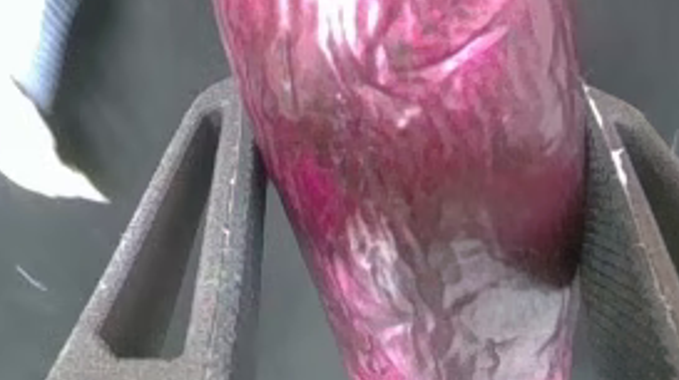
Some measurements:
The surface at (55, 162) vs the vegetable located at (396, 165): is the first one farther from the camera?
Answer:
Yes.
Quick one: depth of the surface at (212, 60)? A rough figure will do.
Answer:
About 0.20 meters.
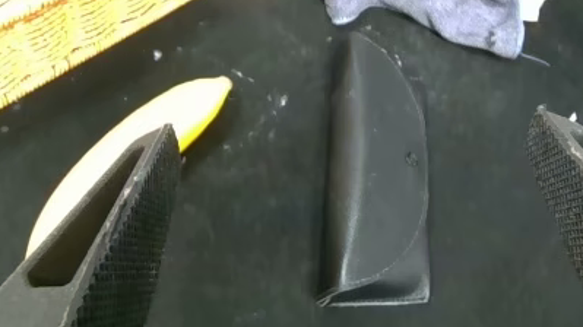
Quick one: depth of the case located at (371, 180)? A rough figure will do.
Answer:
About 0.28 meters.
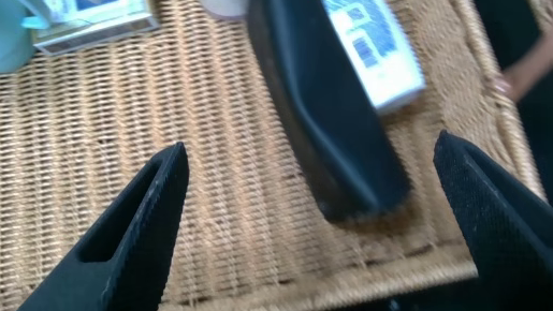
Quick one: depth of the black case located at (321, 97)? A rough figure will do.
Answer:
About 0.21 meters.
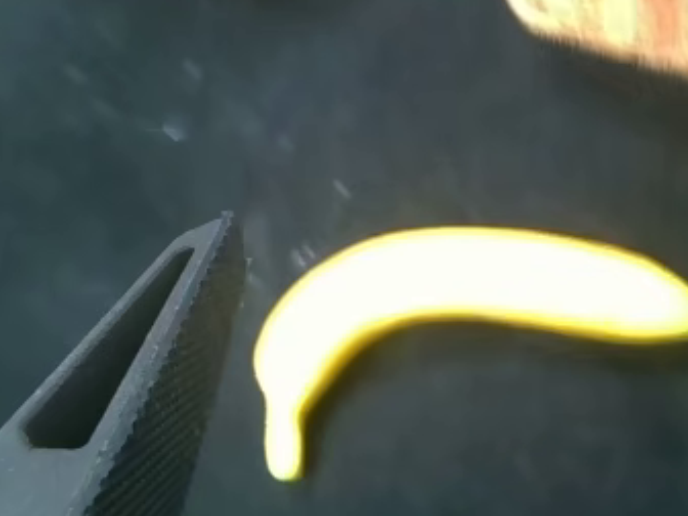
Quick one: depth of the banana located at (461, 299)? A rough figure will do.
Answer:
About 0.25 meters.
